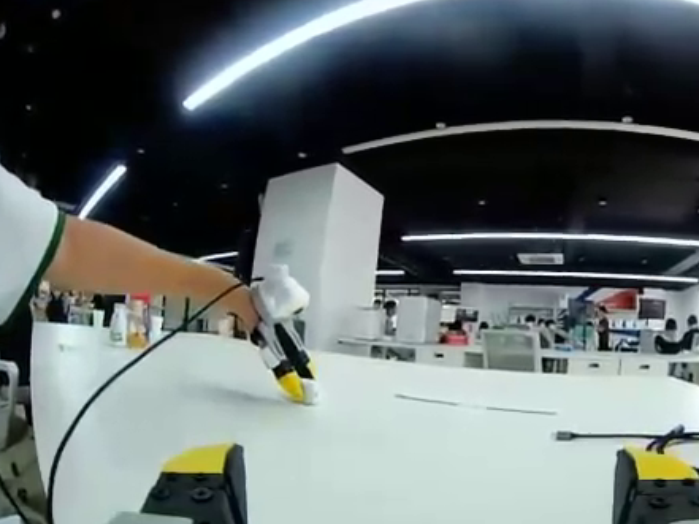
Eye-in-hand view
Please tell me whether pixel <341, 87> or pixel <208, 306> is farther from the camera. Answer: Pixel <341, 87>
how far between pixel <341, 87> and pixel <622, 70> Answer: 228.7 centimeters
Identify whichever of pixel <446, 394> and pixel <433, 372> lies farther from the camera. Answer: Pixel <433, 372>
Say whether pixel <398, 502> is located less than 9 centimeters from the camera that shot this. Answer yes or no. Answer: No
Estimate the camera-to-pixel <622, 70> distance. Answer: 158.5 centimeters
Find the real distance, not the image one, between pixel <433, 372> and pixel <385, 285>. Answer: 463.3 centimeters
